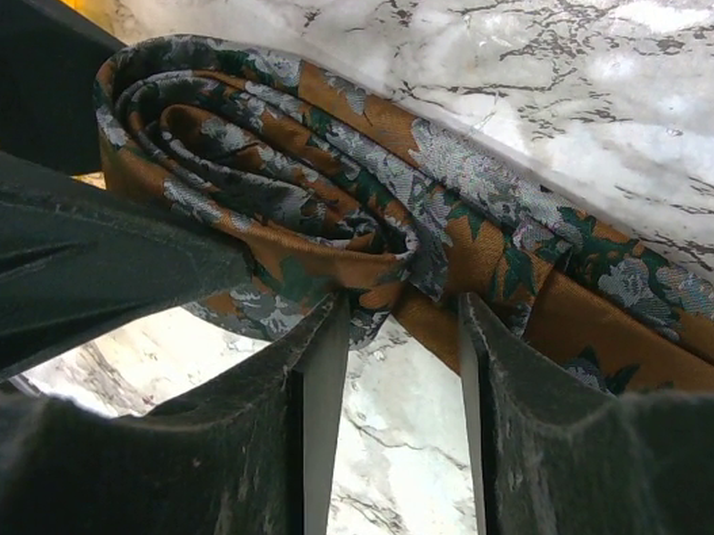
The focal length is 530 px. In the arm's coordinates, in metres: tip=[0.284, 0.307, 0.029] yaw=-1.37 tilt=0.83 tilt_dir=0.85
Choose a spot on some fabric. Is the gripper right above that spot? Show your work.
Fabric: pixel (350, 194)
Going straight down, the gripper lands at: (412, 302)
Gap right in the image ≈ -0.020 m
Gap up in the image ≈ 0.029 m
Image right, in the arm's axes = (cos(yaw), sin(yaw)) = (cos(-1.37), sin(-1.37)) = (0.199, -0.980)
Image up, in the arm's axes = (-sin(yaw), cos(yaw)) = (0.980, 0.199)
Move = gap right × image right + gap up × image up = -0.020 × (0.199, -0.980) + 0.029 × (0.980, 0.199) = (0.024, 0.025) m
Target = tip + move = (0.284, 0.307) + (0.024, 0.025) = (0.308, 0.332) m
Length of the move = √(0.024² + 0.025²) = 0.035 m
Lined up (within 0.02 m)? 0.035 ≥ 0.02, so no
